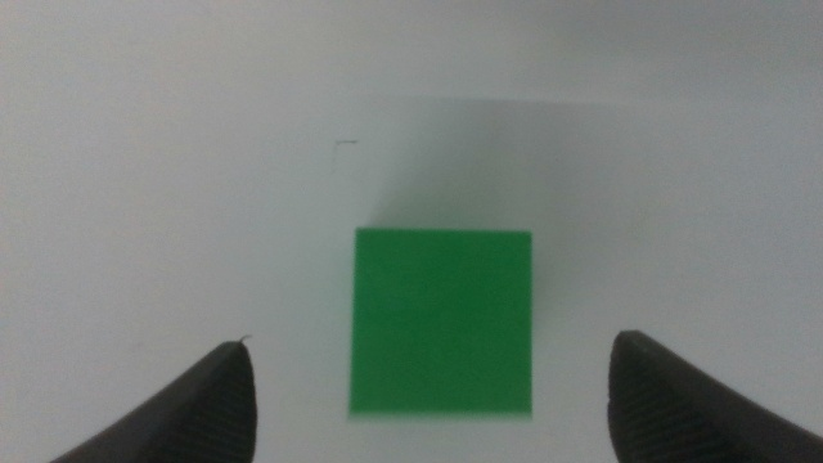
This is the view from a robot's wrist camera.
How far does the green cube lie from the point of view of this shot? About 15.1 centimetres.
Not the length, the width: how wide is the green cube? About 4.6 centimetres.
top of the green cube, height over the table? About 5.5 centimetres.
